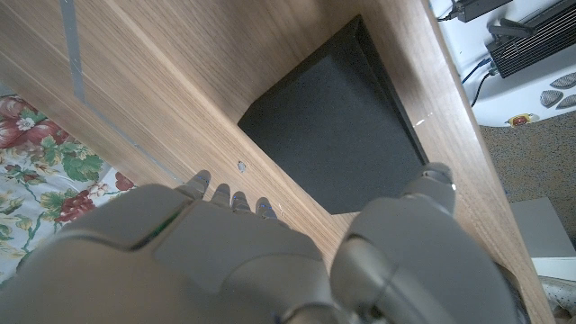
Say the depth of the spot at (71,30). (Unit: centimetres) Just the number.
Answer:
25.5
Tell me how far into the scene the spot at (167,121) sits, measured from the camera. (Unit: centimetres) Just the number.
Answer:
31.2
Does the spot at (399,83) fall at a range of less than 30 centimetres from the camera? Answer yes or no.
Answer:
Yes.
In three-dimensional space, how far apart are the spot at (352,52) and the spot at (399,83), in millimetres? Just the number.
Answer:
52
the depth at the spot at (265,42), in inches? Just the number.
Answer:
6.9
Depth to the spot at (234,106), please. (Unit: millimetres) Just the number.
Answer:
238
